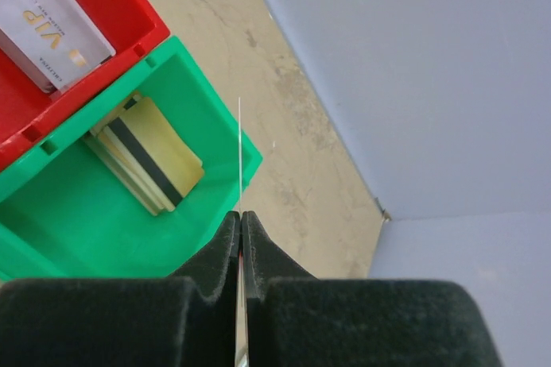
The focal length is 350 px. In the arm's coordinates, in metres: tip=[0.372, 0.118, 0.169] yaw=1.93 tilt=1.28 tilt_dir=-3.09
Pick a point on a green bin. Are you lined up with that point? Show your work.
Green bin: pixel (53, 222)
Going straight down, the gripper lands at: (92, 240)
Error right in the picture ≈ -0.029 m
Error up in the picture ≈ 0.012 m
Picture right, in the arm's axes = (cos(yaw), sin(yaw)) = (cos(1.93), sin(1.93)) = (-0.352, 0.936)
Picture up, in the arm's axes = (-sin(yaw), cos(yaw)) = (-0.936, -0.352)
Move = error right × picture right + error up × picture up = -0.029 × (-0.352, 0.936) + 0.012 × (-0.936, -0.352) = (-0.001, -0.031) m
Target = tip + move = (0.372, 0.118) + (-0.001, -0.031) = (0.371, 0.087) m
Distance to move = √((-0.001)² + (-0.031)²) = 0.031 m
Lined up (within 0.02 m)? 0.031 ≥ 0.02, so no
